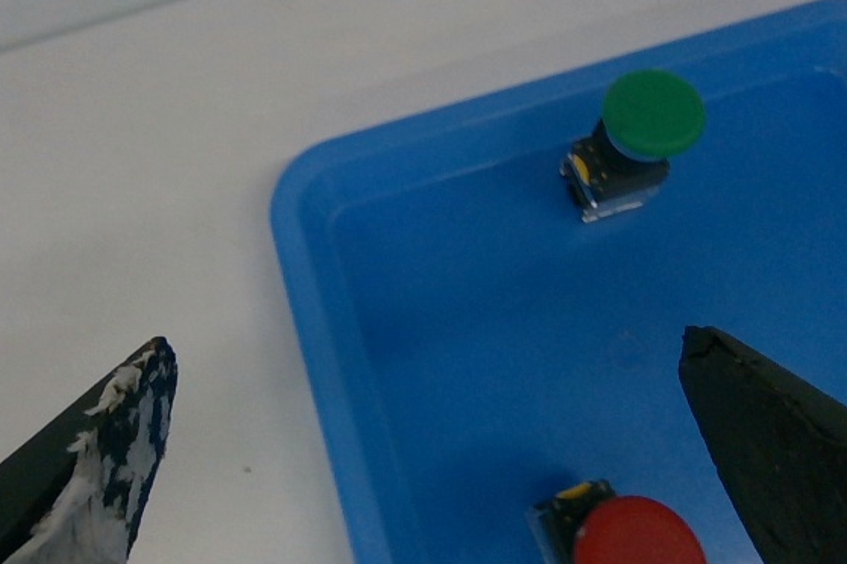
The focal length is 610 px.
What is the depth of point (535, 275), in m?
0.289
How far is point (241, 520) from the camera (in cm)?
25.6
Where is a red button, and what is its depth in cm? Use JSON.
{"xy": [631, 529], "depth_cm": 18.3}
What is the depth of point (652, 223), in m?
0.296
